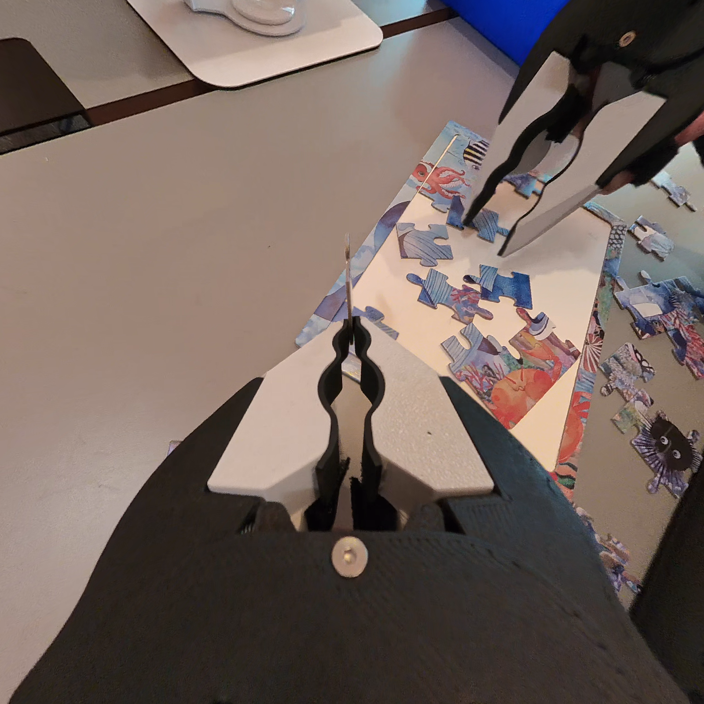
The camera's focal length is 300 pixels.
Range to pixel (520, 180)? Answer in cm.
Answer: 30.0 cm
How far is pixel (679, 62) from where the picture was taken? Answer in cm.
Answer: 14.2 cm
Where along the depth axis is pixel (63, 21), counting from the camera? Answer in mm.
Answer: 257 mm
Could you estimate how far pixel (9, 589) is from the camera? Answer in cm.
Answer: 13.7 cm
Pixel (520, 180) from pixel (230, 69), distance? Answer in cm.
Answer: 29.7 cm
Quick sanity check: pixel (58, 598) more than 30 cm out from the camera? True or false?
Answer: False
